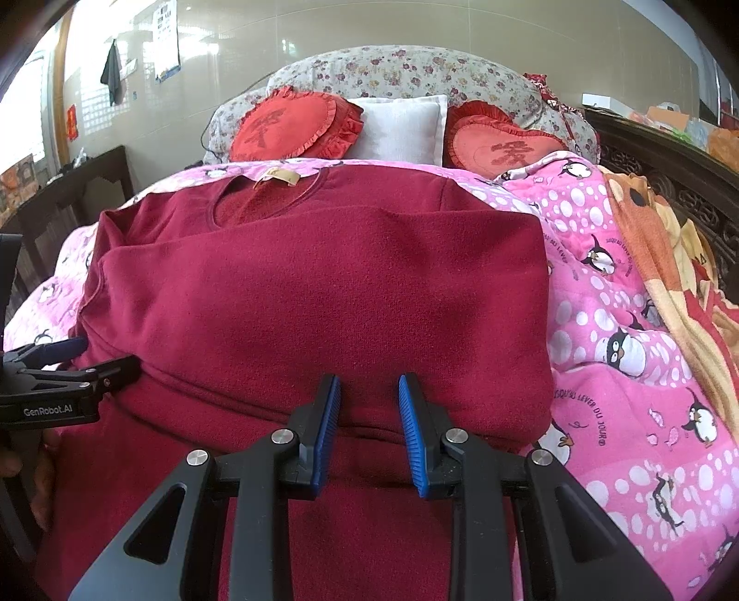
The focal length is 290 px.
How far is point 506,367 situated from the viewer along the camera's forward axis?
116 mm

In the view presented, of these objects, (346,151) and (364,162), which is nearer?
(364,162)

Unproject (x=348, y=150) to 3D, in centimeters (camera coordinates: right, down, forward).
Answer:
(-4.8, -35.0, 54.7)

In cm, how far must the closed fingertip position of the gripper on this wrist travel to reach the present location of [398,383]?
1.4

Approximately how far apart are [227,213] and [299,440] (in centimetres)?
19.9

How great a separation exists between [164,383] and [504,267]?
208 millimetres

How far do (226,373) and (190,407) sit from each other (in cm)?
2.9

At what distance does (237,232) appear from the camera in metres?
0.18

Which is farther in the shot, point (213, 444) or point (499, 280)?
point (499, 280)

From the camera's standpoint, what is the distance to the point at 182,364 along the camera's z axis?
130 millimetres

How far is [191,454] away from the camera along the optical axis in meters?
0.06

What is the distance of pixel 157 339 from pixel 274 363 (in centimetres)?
8.9

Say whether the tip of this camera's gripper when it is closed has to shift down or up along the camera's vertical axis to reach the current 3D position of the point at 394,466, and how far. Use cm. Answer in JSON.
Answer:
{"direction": "down", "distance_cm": 2.7}

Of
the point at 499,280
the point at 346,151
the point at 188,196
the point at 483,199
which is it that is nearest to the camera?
the point at 499,280

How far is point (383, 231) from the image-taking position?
0.494 feet

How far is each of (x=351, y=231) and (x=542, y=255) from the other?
0.380 ft

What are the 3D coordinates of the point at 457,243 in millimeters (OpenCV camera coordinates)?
(49, -38, 152)

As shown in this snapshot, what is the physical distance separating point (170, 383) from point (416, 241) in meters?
0.16

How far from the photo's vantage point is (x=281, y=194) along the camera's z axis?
214 millimetres

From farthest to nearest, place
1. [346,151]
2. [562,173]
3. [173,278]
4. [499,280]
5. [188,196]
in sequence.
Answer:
[346,151]
[562,173]
[188,196]
[173,278]
[499,280]

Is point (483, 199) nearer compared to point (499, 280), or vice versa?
point (499, 280)

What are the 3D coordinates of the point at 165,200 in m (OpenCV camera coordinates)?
(-0.221, -0.119, 0.230)

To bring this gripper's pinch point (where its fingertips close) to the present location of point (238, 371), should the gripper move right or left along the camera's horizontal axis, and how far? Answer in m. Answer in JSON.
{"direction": "left", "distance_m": 0.066}

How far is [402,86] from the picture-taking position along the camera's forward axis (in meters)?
0.62

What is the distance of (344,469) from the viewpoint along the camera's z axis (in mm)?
104

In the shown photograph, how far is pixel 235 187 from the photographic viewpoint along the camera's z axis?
24.0 centimetres

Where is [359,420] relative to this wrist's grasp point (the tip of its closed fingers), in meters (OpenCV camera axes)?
(-0.006, 0.010, -0.013)
